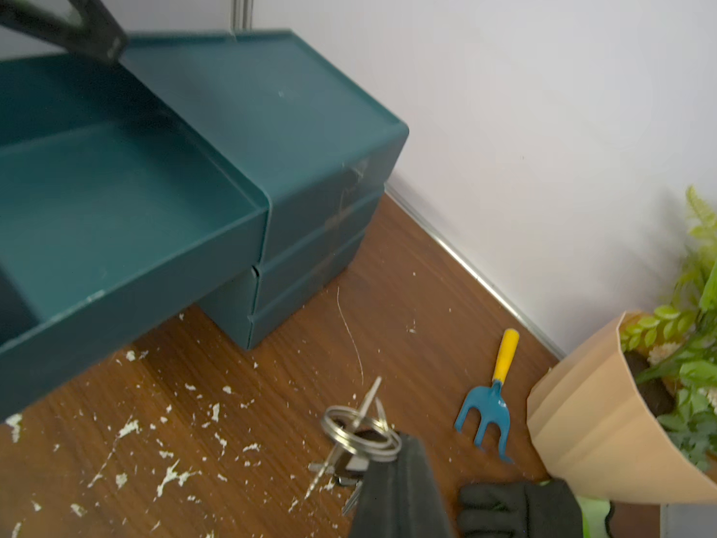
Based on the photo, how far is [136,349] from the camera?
36.9cm

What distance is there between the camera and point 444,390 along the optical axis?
46.9 cm

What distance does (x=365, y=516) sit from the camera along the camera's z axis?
68mm

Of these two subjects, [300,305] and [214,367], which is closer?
[214,367]

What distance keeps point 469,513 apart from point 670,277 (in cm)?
38.3

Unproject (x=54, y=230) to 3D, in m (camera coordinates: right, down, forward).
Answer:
(-0.205, -0.024, 0.233)

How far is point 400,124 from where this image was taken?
345 mm

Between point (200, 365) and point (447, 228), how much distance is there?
438mm

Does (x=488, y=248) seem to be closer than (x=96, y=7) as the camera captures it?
No

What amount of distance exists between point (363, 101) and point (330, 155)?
0.112 m

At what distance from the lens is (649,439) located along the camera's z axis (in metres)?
0.294

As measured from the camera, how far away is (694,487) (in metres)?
0.285

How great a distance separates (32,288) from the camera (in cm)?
21.4

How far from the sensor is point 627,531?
0.416 metres

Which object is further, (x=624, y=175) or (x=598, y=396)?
(x=624, y=175)

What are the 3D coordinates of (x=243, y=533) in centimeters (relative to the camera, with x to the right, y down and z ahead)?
(-10.5, 22.7, 30.3)

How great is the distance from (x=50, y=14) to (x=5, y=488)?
33.0 centimetres

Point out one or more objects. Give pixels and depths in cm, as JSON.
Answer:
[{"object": "blue-and-yellow garden fork", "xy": [491, 394], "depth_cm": 46.0}]
